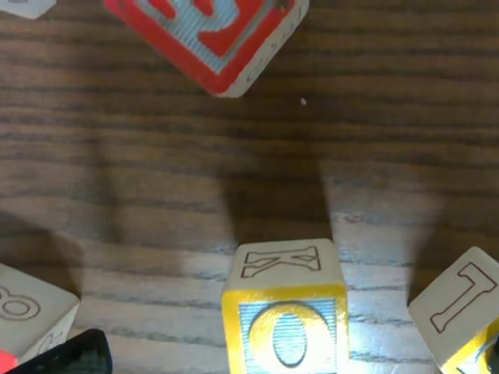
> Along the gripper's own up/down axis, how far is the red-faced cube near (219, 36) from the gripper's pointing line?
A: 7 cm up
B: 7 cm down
A: 7 cm up
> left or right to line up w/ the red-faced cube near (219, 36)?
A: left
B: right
A: left
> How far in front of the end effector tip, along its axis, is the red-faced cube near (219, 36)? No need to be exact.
1 cm
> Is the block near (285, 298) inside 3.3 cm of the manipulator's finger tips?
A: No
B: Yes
B: Yes
